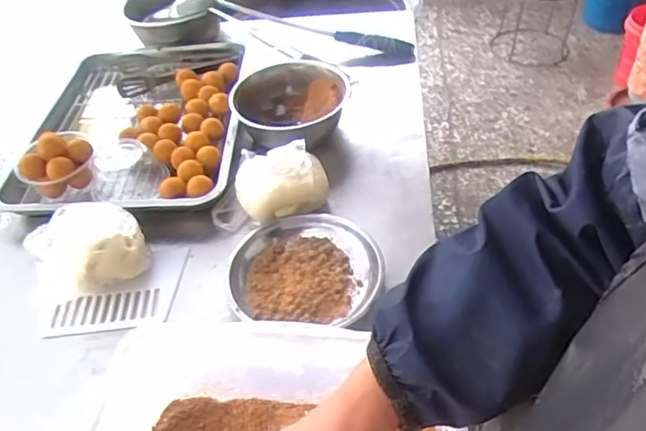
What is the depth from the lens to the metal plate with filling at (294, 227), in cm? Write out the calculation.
Edge pixels: (227, 269), (384, 269)
Actual span across the view ≈ 18.6 cm
Span in pixels = 384 - 227 = 157 px
Focal length ≈ 560 px
Depth = focal length × actual span / span in pixels = 560 × 18.6 / 157 = 66.3 cm
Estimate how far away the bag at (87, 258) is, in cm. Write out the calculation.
Edge pixels: (35, 265), (142, 230)
Actual span across the view ≈ 14.0 cm
Span in pixels = √((142 - 35)² + (265 - 230)²) = 113 px
Depth = focal length × actual span / span in pixels = 560 × 14.0 / 113 = 69.4 cm
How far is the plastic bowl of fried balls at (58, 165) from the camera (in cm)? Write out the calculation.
Edge pixels: (14, 169), (92, 169)
Actual span across the view ≈ 10.8 cm
Span in pixels = 92 - 14 = 78 px
Depth = focal length × actual span / span in pixels = 560 × 10.8 / 78 = 77.5 cm
